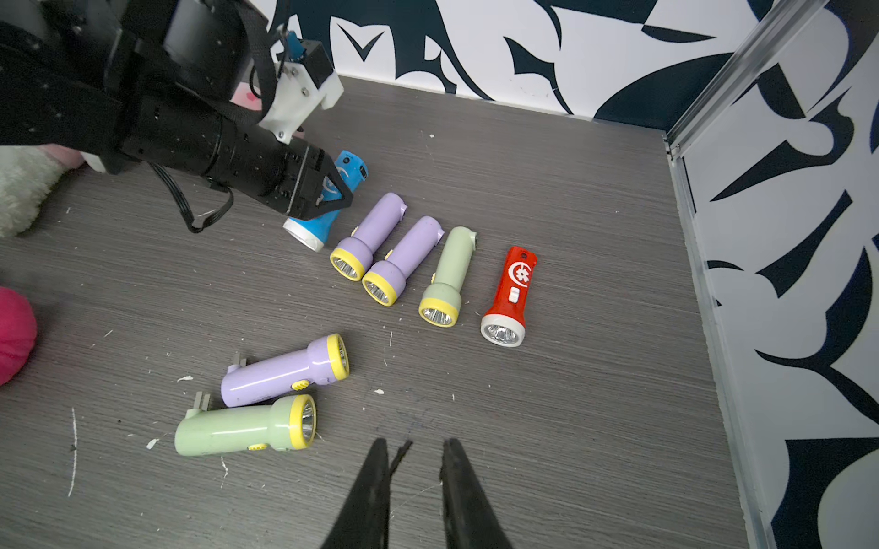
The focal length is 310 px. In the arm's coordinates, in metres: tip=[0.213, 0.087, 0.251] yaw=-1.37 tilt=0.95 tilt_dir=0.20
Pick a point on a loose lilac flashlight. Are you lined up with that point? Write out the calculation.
Loose lilac flashlight: at (284, 373)
Spot straight below the gripper: (424, 453)
Error right in the picture ≈ -0.139 m
Error up in the picture ≈ 0.064 m
Picture right, in the arm's axes = (cos(yaw), sin(yaw)) = (cos(-1.37), sin(-1.37)) = (0.199, -0.980)
Picture up, in the arm's axes = (-sin(yaw), cos(yaw)) = (0.980, 0.199)
Move = error right × picture right + error up × picture up = -0.139 × (0.199, -0.980) + 0.064 × (0.980, 0.199) = (0.035, 0.149) m
New position = tip + move = (0.213, 0.087) + (0.035, 0.149) = (0.248, 0.236) m
Distance to move = √(0.035² + 0.149²) = 0.153 m
Lined up (within 0.02 m)? 0.153 ≥ 0.02, so no
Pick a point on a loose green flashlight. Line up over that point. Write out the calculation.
Loose green flashlight: at (242, 429)
Spot straight below the gripper: (424, 453)
Error right in the picture ≈ -0.168 m
Error up in the picture ≈ 0.016 m
Picture right, in the arm's axes = (cos(yaw), sin(yaw)) = (cos(-1.37), sin(-1.37)) = (0.199, -0.980)
Picture up, in the arm's axes = (-sin(yaw), cos(yaw)) = (0.980, 0.199)
Move = error right × picture right + error up × picture up = -0.168 × (0.199, -0.980) + 0.016 × (0.980, 0.199) = (-0.018, 0.168) m
New position = tip + move = (0.213, 0.087) + (-0.018, 0.168) = (0.195, 0.255) m
Distance to move = √((-0.018)² + 0.168²) = 0.169 m
Lined up to begin with (within 0.02 m)? 0.169 ≥ 0.02, so no
